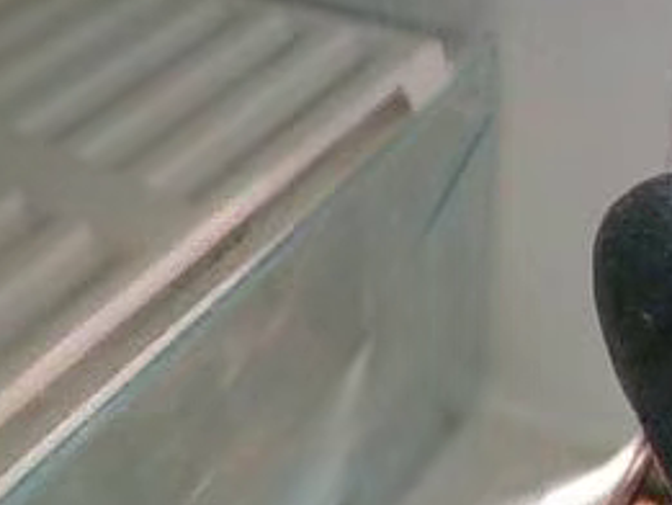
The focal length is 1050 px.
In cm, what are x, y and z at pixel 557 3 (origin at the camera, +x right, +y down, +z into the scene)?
(8.9, -10.1, 43.3)

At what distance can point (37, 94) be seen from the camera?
1.375ft

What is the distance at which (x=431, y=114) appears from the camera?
426 millimetres

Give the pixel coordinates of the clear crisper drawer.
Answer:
[238, 287]

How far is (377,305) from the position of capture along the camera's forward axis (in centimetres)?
45.8

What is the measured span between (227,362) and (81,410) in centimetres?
8.0

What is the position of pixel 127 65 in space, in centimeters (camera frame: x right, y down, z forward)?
(-8.7, -7.8, 43.0)

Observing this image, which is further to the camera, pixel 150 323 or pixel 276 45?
pixel 276 45

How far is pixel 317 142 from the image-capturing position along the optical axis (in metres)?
0.379

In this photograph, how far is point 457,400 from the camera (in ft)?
1.863

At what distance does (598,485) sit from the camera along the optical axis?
0.551 meters

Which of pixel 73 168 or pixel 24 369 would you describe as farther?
pixel 73 168

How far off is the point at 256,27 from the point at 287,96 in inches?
2.33

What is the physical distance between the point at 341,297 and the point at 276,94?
8.7 cm

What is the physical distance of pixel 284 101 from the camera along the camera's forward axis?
39.8 cm

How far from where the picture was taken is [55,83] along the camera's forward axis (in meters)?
0.424

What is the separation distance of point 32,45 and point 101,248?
0.159 metres

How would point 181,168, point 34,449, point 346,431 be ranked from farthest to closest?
point 346,431 → point 181,168 → point 34,449
